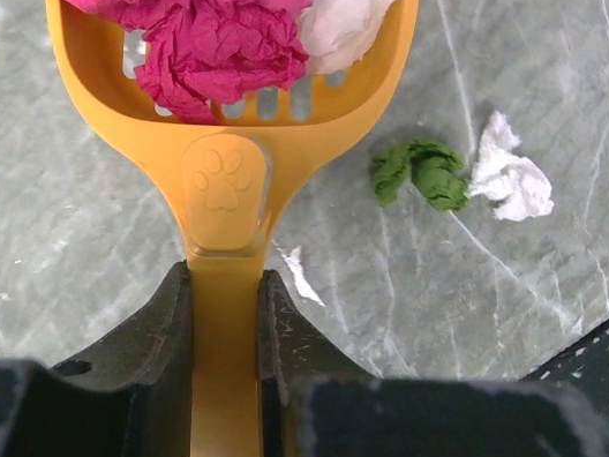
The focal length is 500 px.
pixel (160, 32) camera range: 12.2 centimeters
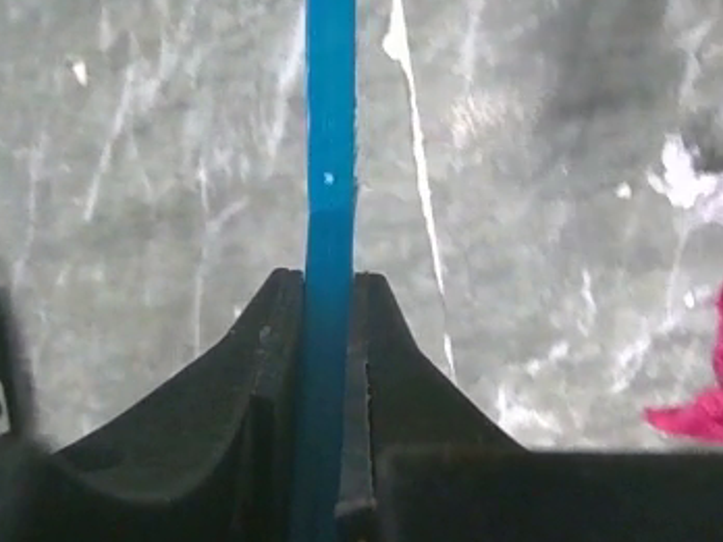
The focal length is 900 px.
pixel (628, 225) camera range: 26.1 centimeters
